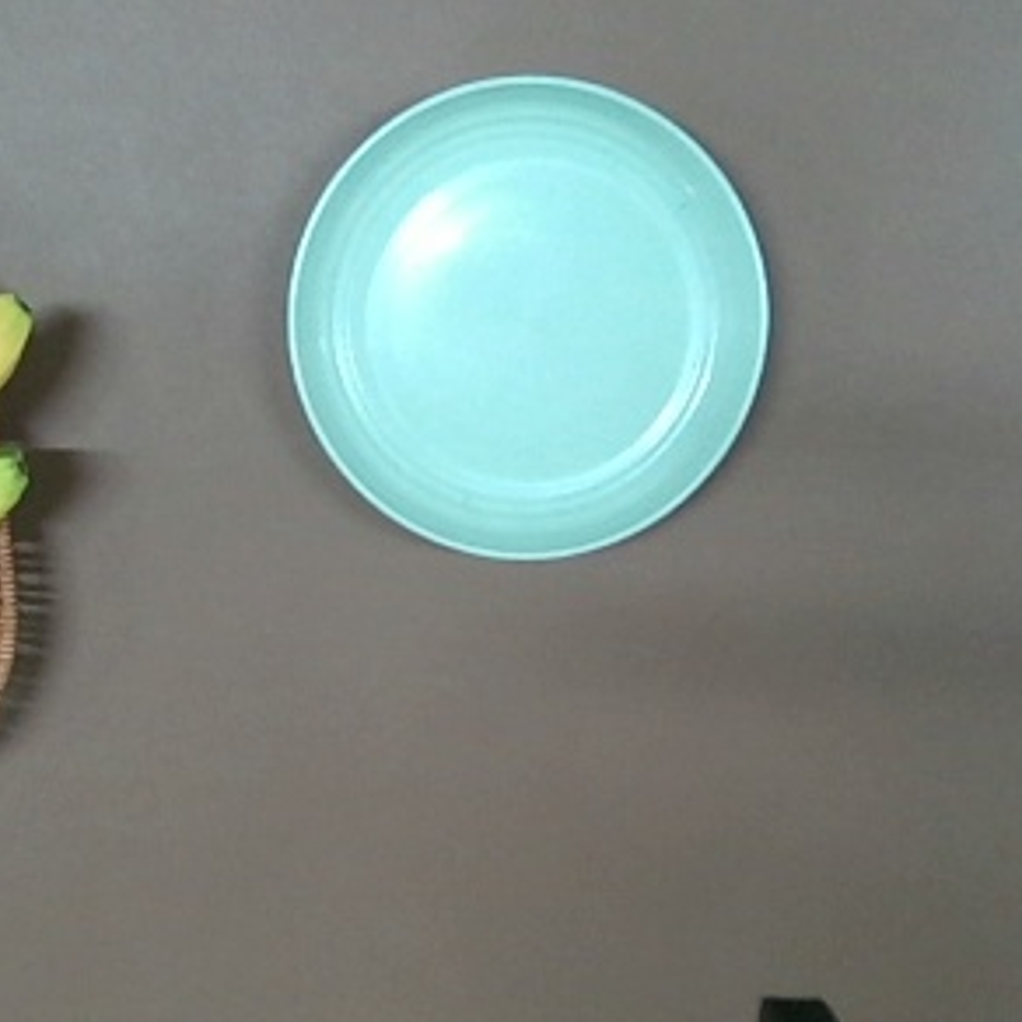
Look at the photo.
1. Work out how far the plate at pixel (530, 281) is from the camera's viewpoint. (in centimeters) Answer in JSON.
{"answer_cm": 58.0}
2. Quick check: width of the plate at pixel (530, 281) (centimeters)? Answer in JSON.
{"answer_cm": 20.0}
